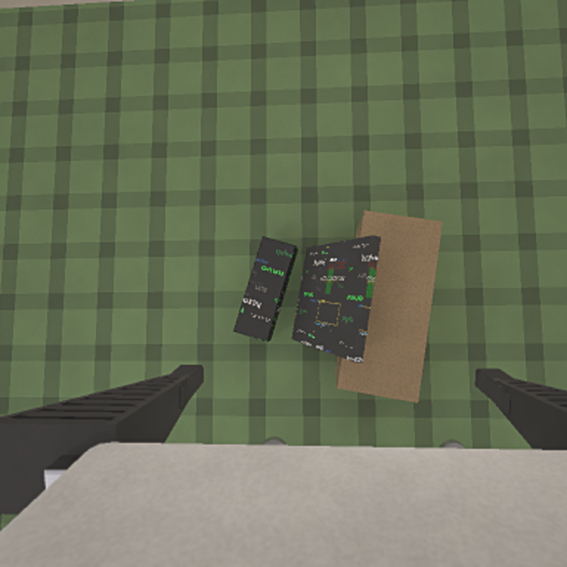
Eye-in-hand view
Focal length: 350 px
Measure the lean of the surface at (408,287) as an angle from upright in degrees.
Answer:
Roughly 90 deg
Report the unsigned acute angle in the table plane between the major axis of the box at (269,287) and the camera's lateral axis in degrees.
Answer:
Roughly 73 deg
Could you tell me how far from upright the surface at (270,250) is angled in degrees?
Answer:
Roughly 90 deg
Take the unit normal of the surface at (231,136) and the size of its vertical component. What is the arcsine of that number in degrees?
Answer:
Roughly 90 deg
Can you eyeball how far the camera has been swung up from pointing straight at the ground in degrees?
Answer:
Roughly 8 deg
